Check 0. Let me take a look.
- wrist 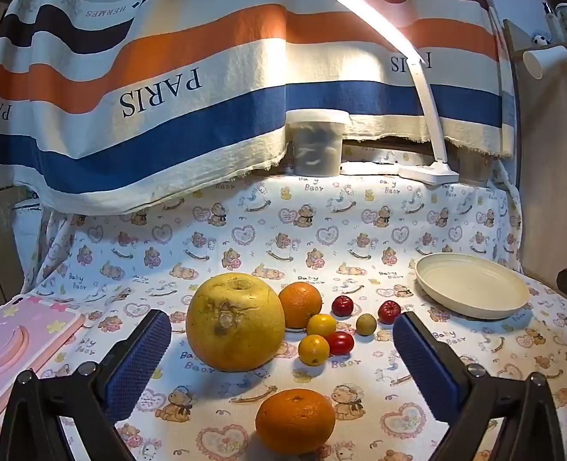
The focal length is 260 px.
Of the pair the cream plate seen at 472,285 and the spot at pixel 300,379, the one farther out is the cream plate seen at 472,285.
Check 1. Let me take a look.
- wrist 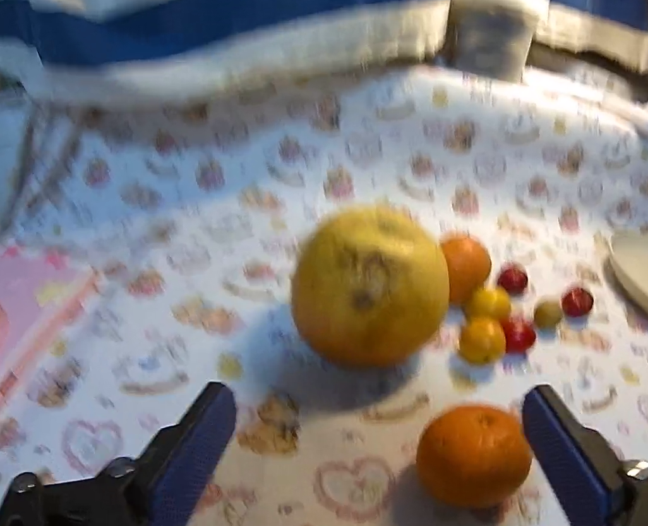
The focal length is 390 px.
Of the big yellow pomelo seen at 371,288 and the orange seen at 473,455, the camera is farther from the big yellow pomelo.
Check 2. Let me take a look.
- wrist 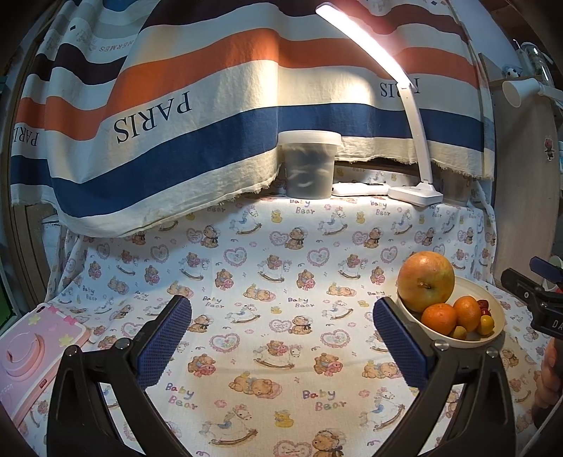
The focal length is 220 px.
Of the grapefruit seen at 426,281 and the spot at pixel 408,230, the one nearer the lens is the grapefruit seen at 426,281.
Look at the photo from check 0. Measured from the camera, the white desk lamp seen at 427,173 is 0.39 meters away.
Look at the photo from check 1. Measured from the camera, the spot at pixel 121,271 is 0.29 meters away.
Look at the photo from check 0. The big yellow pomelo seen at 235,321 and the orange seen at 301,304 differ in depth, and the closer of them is the big yellow pomelo.
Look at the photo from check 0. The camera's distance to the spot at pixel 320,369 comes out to 0.21 meters.
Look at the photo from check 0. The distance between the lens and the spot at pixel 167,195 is 0.33 meters.
